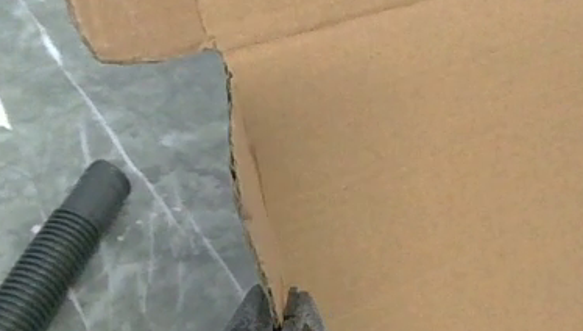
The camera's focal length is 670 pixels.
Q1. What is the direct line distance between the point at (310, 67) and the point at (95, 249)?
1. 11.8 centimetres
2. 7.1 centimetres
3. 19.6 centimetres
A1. 3.

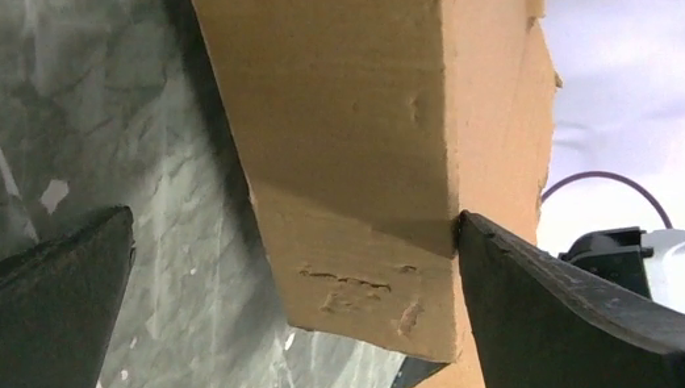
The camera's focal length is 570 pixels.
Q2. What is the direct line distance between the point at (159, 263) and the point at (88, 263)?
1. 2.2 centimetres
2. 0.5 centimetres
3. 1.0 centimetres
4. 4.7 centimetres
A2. 4.

